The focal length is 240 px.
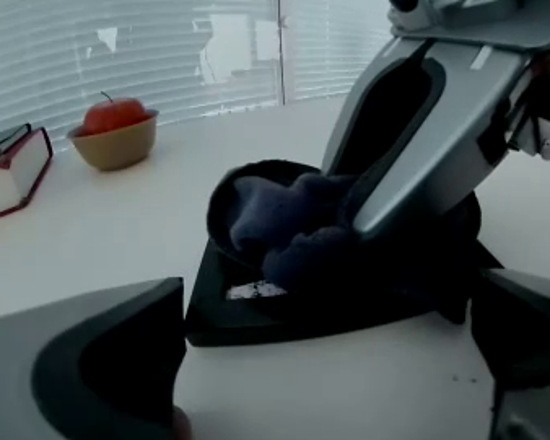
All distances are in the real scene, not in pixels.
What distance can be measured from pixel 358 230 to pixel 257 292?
0.179 feet

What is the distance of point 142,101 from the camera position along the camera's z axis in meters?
0.457

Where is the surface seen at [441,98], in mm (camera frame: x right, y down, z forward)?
(73, -52, 83)

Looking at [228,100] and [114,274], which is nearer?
[114,274]

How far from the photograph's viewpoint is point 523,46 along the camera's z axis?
0.049 metres

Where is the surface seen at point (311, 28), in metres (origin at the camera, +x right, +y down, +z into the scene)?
(0.078, -0.501, 0.518)

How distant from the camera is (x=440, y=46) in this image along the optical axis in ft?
0.276

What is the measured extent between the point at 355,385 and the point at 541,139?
166mm

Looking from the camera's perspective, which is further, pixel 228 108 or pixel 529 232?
pixel 228 108

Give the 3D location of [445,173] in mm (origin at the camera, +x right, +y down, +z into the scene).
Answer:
(70, -17, 84)

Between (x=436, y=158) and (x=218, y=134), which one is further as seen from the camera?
(x=218, y=134)

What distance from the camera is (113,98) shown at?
0.427 m

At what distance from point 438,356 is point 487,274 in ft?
0.151

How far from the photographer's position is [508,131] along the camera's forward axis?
0.075 metres

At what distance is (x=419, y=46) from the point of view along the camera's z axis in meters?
0.094

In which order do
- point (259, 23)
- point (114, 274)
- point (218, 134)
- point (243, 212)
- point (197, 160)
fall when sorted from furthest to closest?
point (259, 23), point (218, 134), point (197, 160), point (114, 274), point (243, 212)

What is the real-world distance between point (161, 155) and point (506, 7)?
36.2cm

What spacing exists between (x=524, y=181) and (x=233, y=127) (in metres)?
0.421

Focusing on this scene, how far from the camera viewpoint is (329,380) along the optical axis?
9.1 centimetres

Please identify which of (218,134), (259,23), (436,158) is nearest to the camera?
(436,158)

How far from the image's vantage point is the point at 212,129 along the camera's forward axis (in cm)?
40.4

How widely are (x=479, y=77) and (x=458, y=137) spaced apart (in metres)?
0.031

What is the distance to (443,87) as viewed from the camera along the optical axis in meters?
0.082
